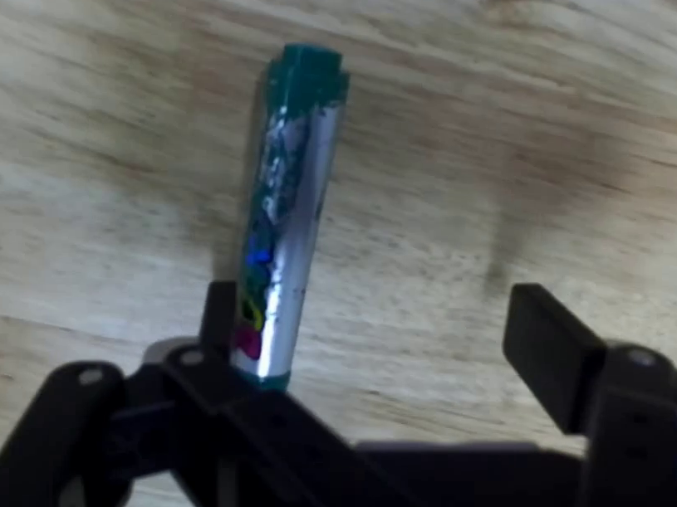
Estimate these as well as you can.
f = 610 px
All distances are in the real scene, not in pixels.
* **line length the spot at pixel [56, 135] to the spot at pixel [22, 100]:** 1.2 centimetres.
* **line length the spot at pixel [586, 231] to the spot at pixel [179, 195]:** 11.7 centimetres.
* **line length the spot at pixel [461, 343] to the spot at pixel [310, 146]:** 8.5 centimetres.
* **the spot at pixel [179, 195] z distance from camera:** 16.0 centimetres.
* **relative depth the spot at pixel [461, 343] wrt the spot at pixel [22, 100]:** 5.0 centimetres.
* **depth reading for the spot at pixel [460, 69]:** 16.2 centimetres.
